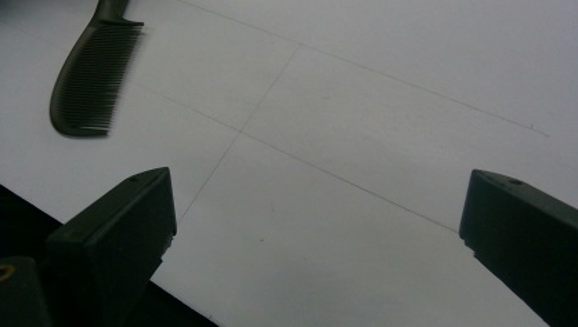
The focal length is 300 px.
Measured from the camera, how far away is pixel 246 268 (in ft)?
0.577

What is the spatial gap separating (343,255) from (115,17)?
0.268m

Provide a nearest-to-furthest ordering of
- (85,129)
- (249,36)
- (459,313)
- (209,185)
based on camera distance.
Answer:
(459,313) → (209,185) → (85,129) → (249,36)

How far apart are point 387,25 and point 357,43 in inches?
1.33

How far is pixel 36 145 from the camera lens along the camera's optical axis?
0.214 meters

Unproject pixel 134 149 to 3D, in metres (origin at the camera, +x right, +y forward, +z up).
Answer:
(-0.108, 0.210, 0.010)

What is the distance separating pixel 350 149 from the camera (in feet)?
0.672

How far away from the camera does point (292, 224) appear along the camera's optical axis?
0.608 feet

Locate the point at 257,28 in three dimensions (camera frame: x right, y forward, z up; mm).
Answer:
(-26, 254, 115)

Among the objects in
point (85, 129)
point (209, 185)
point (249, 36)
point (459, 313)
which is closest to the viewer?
point (459, 313)

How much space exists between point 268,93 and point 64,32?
19.4 centimetres

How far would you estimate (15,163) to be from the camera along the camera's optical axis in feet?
0.685

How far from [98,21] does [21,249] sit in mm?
190

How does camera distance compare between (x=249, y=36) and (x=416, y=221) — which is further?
(x=249, y=36)

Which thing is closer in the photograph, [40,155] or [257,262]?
[257,262]

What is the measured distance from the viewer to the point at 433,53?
0.238 m

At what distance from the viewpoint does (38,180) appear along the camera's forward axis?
203 millimetres

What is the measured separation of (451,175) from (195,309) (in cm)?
17.7

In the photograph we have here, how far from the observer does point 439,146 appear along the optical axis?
0.669ft

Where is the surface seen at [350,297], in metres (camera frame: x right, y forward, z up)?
(0.034, 0.167, -0.075)

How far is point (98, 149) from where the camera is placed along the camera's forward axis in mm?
211

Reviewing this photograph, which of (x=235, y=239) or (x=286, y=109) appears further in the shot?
(x=286, y=109)

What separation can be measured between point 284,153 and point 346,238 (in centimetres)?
6.8
